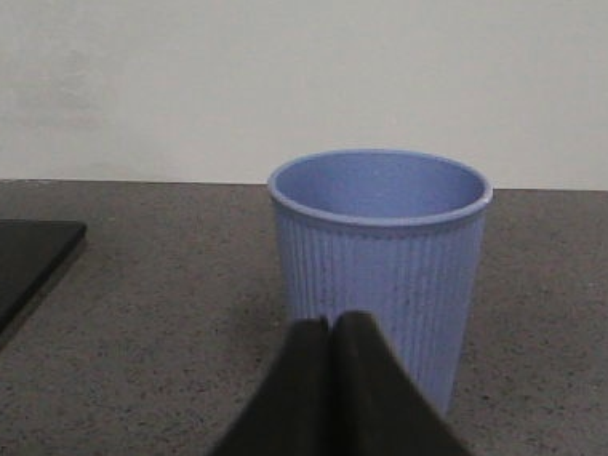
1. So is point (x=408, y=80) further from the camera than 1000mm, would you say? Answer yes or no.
No.
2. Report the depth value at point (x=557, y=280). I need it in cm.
Approximately 45.9cm.
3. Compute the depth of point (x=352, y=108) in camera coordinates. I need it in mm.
The camera is 581mm from point (x=352, y=108).
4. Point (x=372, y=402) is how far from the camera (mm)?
Somewhere near 84mm.
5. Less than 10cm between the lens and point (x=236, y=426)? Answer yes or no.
Yes.
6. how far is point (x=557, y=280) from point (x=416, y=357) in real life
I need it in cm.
Roughly 20.8cm in a straight line.
